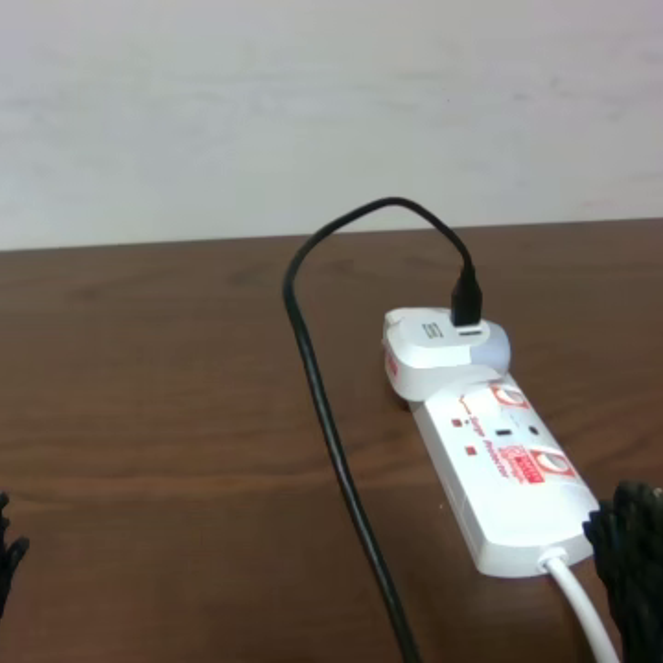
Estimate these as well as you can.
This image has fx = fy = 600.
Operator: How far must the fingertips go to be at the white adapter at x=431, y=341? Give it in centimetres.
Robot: 26.3
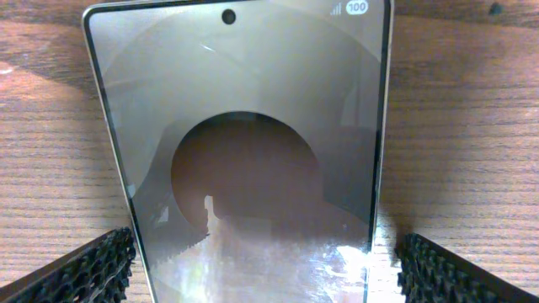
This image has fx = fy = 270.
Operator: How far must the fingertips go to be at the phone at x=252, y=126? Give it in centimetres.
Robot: 4.5
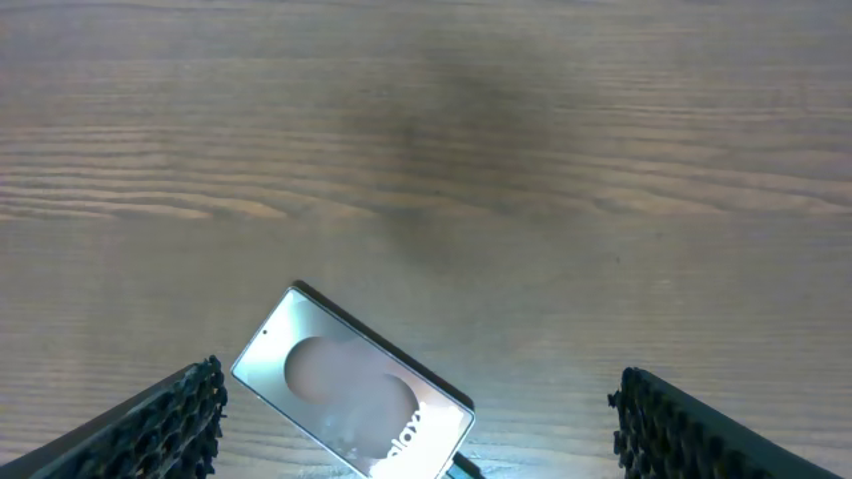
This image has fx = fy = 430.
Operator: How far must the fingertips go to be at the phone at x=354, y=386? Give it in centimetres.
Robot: 22.4
